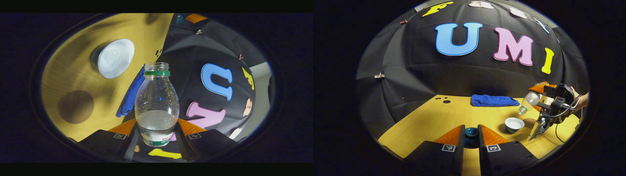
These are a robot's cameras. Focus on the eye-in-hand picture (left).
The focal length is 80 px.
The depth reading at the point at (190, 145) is 6.1 centimeters.
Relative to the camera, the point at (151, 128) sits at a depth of 10.4 centimeters.
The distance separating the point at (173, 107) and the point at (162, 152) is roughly 52.7 centimeters.
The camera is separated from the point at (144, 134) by 11.7 centimeters.
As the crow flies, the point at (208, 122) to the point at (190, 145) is 52.2 centimeters.
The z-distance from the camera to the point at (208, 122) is 43.3 centimeters.
